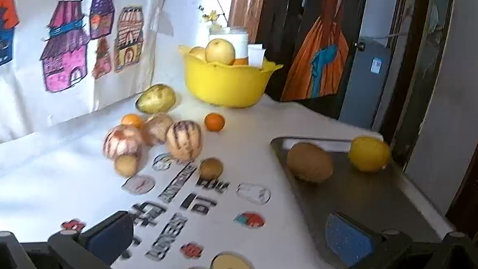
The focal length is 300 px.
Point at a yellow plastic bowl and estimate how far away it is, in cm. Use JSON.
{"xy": [234, 86], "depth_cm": 57.0}
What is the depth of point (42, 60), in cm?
28.6
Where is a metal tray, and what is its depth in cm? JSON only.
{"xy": [375, 201], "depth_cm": 36.7}
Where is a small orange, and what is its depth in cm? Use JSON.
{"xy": [214, 121], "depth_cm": 49.3}
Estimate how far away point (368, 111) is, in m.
1.998
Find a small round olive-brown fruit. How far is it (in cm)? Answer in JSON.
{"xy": [307, 162], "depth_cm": 37.9}
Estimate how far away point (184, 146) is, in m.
0.366
